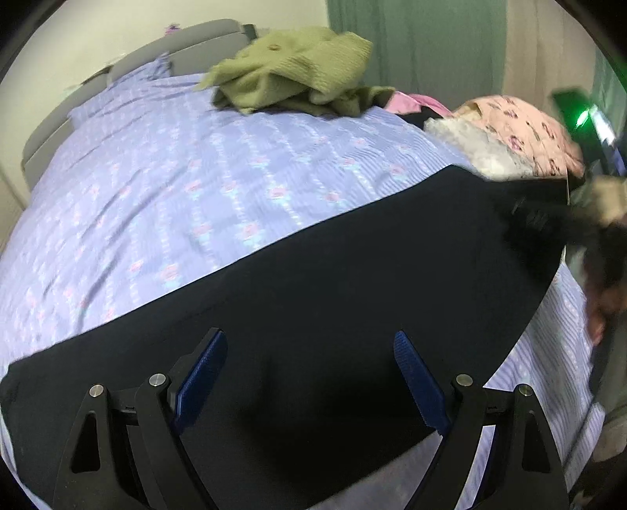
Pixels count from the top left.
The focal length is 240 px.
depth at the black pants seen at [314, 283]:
20.0 centimetres
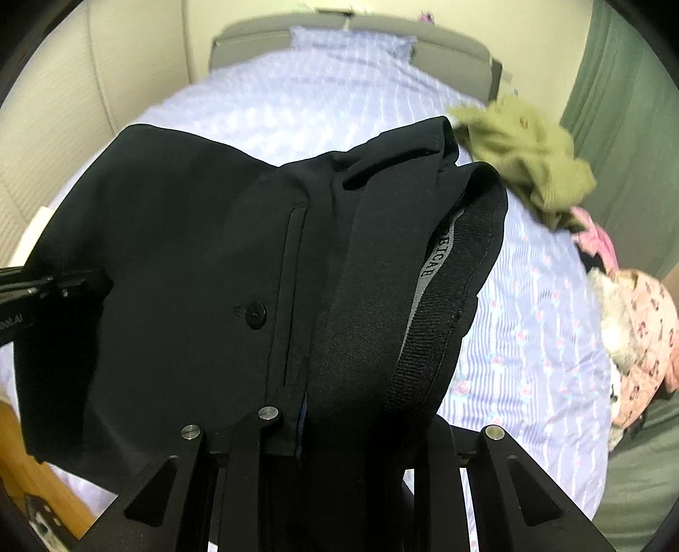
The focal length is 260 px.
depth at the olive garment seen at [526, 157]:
38.5 centimetres
